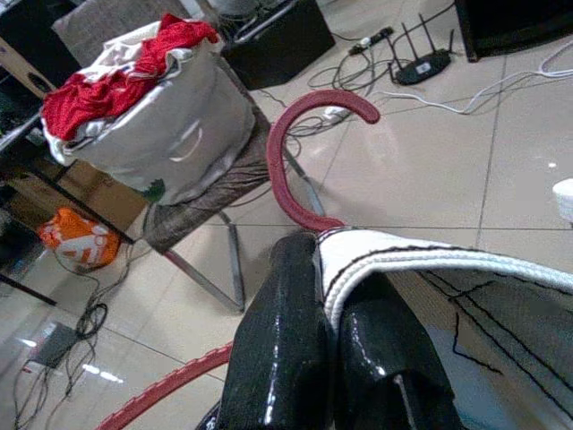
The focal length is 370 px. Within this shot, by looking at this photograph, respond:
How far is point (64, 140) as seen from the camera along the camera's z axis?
0.713 meters

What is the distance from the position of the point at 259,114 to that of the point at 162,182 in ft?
1.184

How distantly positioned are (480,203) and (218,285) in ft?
2.888

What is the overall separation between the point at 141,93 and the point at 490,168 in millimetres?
919

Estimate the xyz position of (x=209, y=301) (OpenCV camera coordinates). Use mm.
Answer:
(-280, 297, 1266)

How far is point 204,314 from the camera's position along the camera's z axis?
1.238 metres

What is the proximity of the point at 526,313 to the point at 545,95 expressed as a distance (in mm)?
1290

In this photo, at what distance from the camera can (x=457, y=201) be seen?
100.9 centimetres

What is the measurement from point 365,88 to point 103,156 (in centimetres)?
120.9

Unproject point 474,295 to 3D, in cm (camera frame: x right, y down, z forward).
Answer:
(4.4, 1.9, 8.5)

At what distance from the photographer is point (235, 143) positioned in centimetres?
90.1

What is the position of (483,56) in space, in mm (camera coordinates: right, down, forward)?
(716, -587, 1330)

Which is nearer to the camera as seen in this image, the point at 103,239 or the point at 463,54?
the point at 463,54

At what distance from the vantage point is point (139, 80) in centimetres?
72.5

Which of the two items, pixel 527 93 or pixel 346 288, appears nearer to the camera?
pixel 346 288

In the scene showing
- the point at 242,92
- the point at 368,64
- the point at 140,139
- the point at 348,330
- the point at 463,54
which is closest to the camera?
the point at 348,330

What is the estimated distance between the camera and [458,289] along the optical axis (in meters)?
0.087

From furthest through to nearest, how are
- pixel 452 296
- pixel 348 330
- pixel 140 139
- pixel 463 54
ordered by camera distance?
pixel 463 54, pixel 140 139, pixel 452 296, pixel 348 330

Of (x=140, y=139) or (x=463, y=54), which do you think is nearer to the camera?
(x=140, y=139)

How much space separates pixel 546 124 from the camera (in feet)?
3.337

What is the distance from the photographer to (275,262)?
0.241 ft

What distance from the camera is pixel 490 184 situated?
0.991 metres

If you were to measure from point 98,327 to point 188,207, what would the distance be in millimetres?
966
